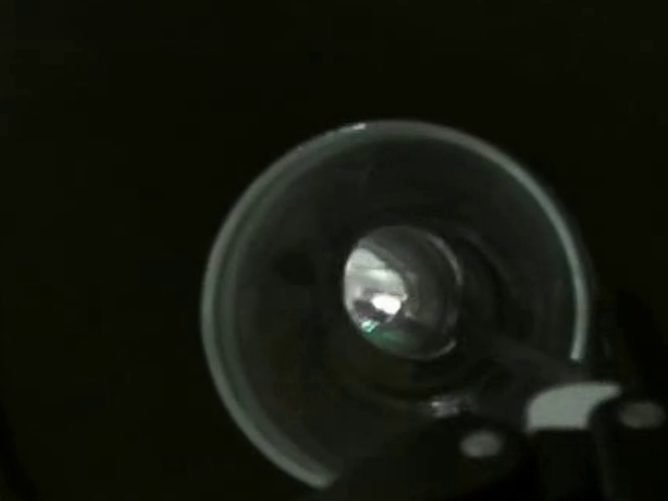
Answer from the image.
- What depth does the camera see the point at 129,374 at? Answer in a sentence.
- The point at 129,374 sits 32.0 centimetres from the camera.
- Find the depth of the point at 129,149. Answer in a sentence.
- The camera sees the point at 129,149 at a depth of 32.3 centimetres.
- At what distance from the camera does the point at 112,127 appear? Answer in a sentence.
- Relative to the camera, the point at 112,127 sits at a depth of 32.4 centimetres.
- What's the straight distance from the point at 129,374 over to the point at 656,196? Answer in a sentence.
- A string stretched from the point at 129,374 to the point at 656,196 would measure 15.4 centimetres.
